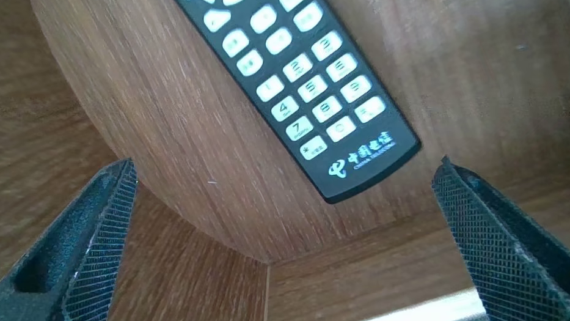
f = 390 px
Input: At what distance from the camera does point (x=121, y=179) appear?
Output: About 9.8 cm.
Input: Distance between point (x=272, y=115) and point (x=274, y=55) please
Output: About 2.5 cm.
Input: From the camera, how far is point (x=272, y=115)?
Output: About 17.4 cm.
Input: How much more distant from the viewpoint is point (x=274, y=55) than point (x=76, y=255)?
Output: About 9.2 cm.
Input: Which is closer to the camera if you compare point (x=29, y=285) and point (x=486, y=84)?
Output: Point (x=29, y=285).
